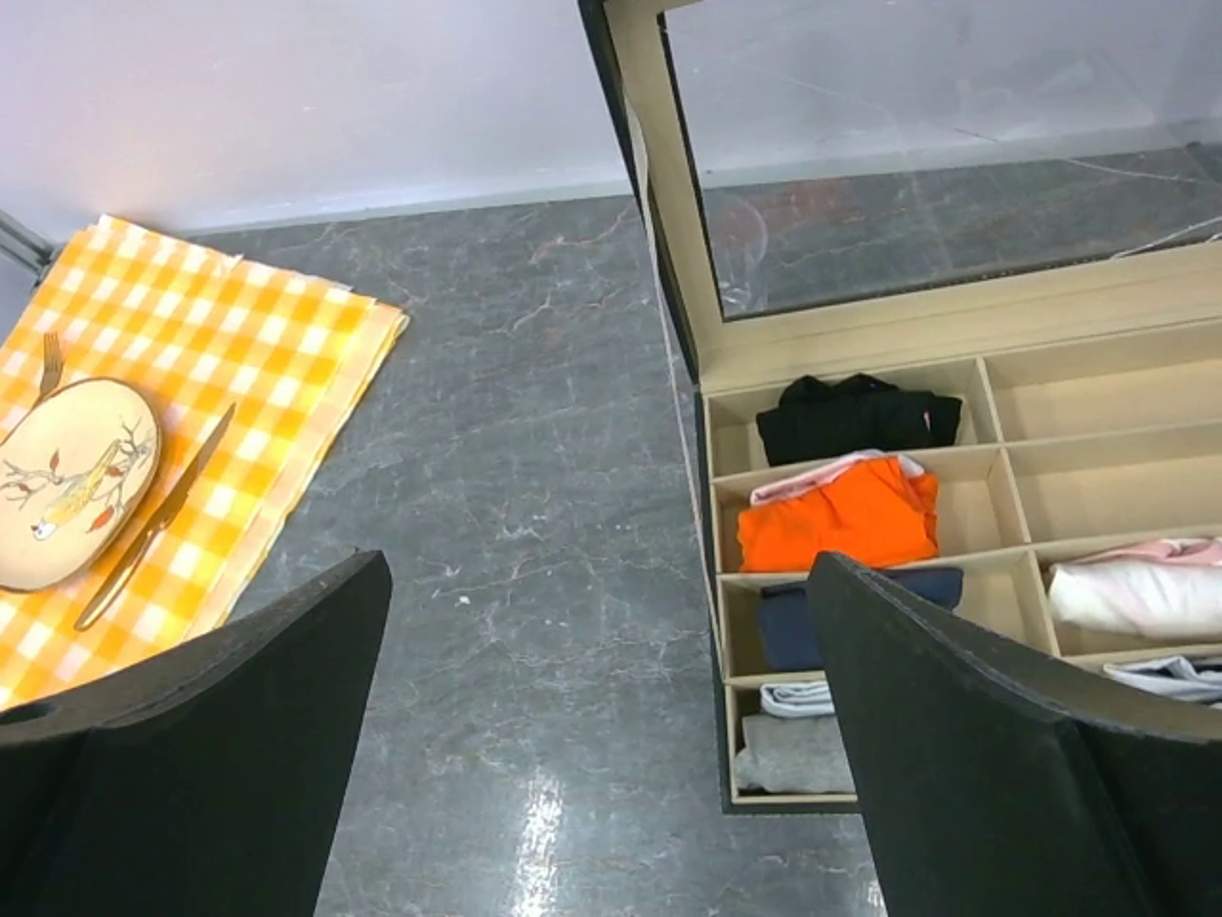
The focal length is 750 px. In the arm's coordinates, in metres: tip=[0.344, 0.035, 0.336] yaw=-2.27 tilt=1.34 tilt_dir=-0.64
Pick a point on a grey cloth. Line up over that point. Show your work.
Grey cloth: at (791, 755)
Where the gripper would land: (750, 730)
Offset right in the image ~ 0.020 m
Offset up in the image ~ -0.012 m
Image right, in the arm's axes = (cos(yaw), sin(yaw)) = (cos(-2.27), sin(-2.27)) = (-0.644, -0.765)
Image up, in the arm's axes = (-sin(yaw), cos(yaw)) = (0.765, -0.644)
Move = offset right * image right + offset up * image up = 0.020 * (-0.644, -0.765) + (-0.012) * (0.765, -0.644) = (-0.022, -0.008) m
Target = tip + move = (0.344, 0.035) + (-0.022, -0.008) = (0.322, 0.027) m
Distance to move = sqrt((-0.022)**2 + (-0.008)**2) = 0.023 m
Lined up before the move (within 0.02 m)? 0.023 >= 0.02, so no
